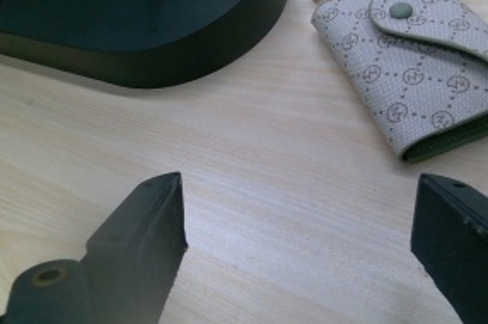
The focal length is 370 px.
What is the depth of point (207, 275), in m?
0.15
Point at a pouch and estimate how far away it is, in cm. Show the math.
Pixel: (425, 63)
Edge pixels: (362, 96), (482, 20)
Size in pixels = sqrt((482 - 362)**2 + (96 - 20)**2) = 142 px
Real size ~ 6.0 cm
Distance = focal length * real size / size in pixels = 370 * 6.0 / 142 = 15.6 cm
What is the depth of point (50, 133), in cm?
22.4
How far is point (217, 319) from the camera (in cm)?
14.4
